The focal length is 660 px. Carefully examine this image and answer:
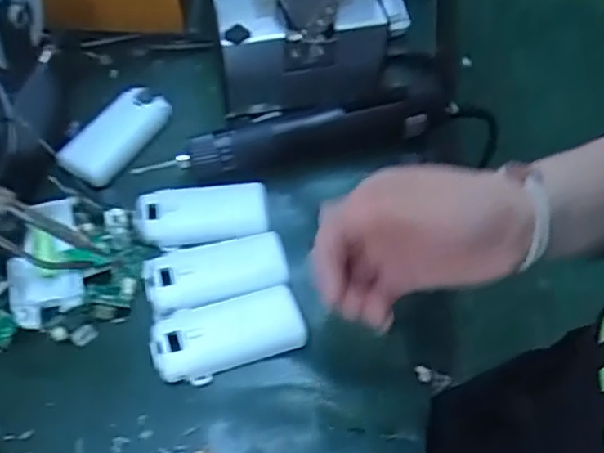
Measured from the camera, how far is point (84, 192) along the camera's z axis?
47.6 centimetres

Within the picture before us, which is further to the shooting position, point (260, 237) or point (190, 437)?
point (260, 237)

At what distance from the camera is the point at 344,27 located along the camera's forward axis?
0.48 meters

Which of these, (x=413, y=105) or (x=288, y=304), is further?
(x=413, y=105)

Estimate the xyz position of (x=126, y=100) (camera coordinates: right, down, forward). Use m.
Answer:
(-0.140, -0.100, 0.517)

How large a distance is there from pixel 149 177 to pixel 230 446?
205 mm

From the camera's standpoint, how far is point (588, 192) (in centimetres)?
39.0

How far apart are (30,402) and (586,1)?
197.7 cm

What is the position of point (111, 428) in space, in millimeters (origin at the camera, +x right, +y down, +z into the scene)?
(-115, 122, 390)

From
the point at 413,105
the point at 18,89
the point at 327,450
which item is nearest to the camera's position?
the point at 327,450

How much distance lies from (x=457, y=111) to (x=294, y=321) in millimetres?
221

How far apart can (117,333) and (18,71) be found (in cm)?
19.1

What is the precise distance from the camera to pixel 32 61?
1.478 ft

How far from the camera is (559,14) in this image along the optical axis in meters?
1.90

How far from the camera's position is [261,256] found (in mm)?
453

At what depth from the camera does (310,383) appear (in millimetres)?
410

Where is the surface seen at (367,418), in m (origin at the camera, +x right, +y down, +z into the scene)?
(0.040, 0.116, 0.400)

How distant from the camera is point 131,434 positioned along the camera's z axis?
0.39m

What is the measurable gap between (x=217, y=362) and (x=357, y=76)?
10.27 inches

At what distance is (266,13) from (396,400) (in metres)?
0.29

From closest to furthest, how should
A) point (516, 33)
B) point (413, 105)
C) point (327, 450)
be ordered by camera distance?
point (327, 450), point (413, 105), point (516, 33)

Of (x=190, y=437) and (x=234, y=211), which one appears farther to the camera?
(x=234, y=211)

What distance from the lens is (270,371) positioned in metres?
0.41
